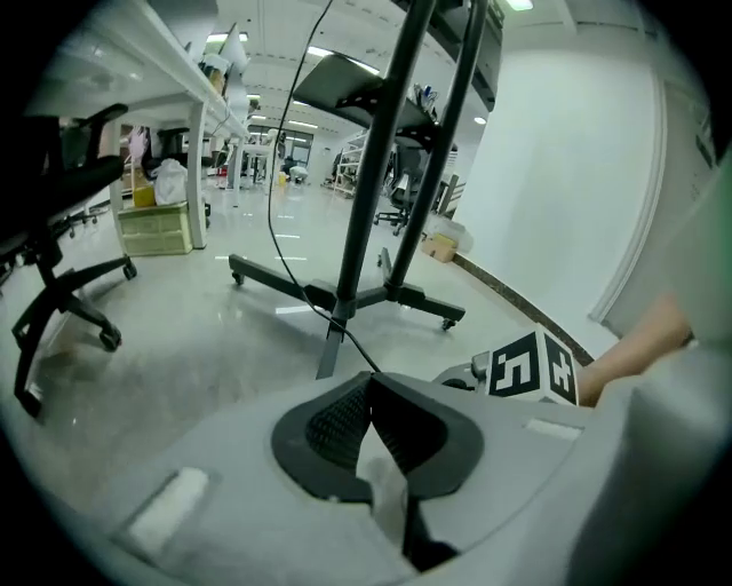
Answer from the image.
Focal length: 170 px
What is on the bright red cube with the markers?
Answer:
The cube is black and white, not red.
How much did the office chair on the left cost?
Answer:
The photo can't show what the chair cost.
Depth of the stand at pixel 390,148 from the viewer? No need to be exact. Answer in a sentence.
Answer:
The image puts the stand at pixel 390,148 at a depth of 27 centimeters.
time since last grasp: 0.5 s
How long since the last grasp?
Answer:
0.5 s
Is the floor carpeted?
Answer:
No, it's smooth and shiny.
